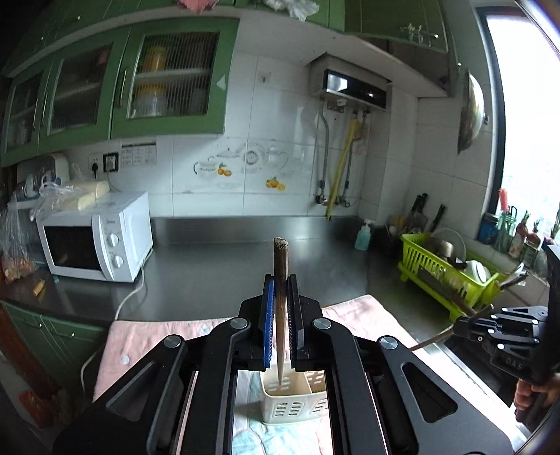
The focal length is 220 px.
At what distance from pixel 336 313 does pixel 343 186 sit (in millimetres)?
710

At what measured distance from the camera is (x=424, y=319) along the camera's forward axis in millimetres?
560

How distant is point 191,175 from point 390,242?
3.231 feet

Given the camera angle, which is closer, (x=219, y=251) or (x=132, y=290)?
(x=132, y=290)

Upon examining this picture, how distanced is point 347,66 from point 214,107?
1.963ft

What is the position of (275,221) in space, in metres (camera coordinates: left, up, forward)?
(0.031, 0.022, 1.051)

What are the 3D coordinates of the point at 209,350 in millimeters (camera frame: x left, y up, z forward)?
(24, -41, 60)

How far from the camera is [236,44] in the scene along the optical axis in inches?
24.21

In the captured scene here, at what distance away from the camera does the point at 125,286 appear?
0.554 m

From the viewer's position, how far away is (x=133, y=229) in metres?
0.601

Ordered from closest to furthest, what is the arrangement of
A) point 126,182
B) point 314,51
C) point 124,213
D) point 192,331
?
point 192,331
point 124,213
point 314,51
point 126,182

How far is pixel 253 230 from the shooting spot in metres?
1.026

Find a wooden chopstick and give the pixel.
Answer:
[280, 315]

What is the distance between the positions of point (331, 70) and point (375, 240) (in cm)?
85.6

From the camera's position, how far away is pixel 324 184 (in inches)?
41.74

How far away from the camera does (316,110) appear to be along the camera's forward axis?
921 mm

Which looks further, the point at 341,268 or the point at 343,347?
the point at 341,268

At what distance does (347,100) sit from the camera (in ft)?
2.659
